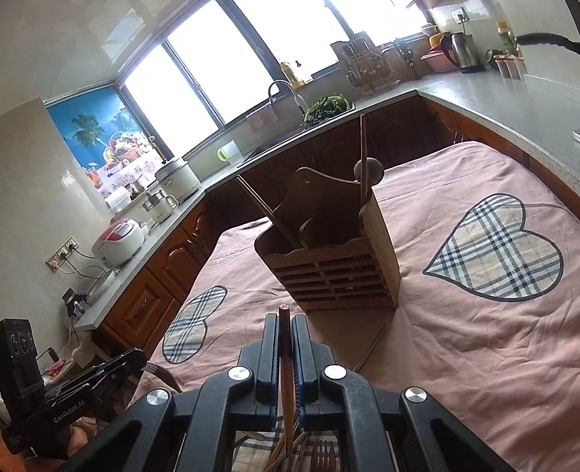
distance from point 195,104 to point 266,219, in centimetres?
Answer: Close to 192.0 cm.
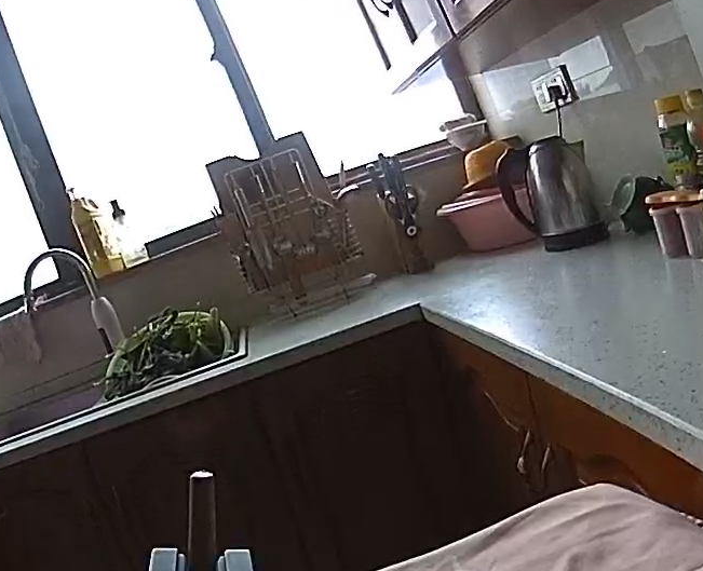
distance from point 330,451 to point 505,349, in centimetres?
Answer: Close to 54.4 cm.
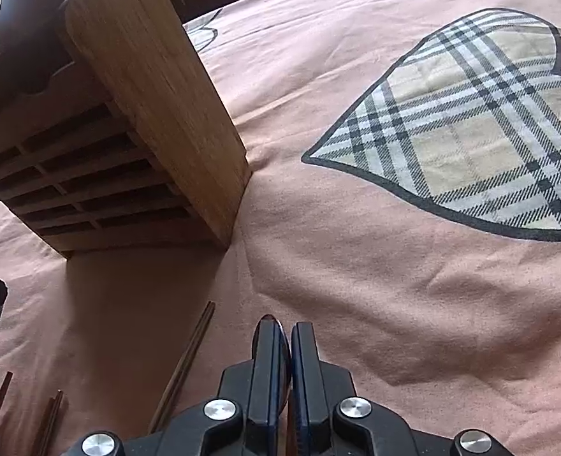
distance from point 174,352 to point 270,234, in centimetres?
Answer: Close to 7.2 cm.
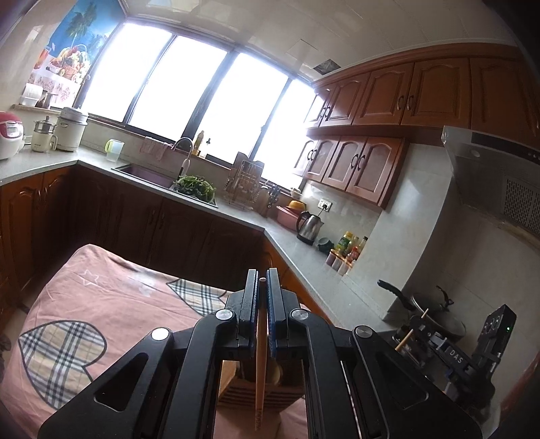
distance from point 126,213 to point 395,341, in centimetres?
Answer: Close to 159.8 cm.
